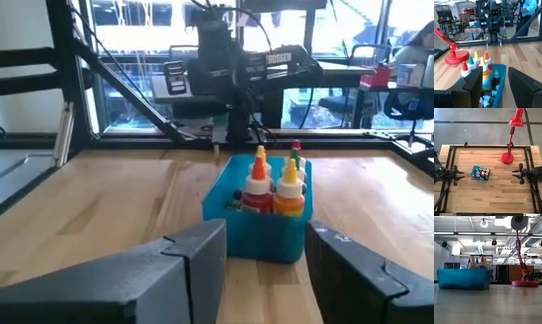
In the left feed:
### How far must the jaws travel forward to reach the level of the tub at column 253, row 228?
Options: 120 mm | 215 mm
215 mm

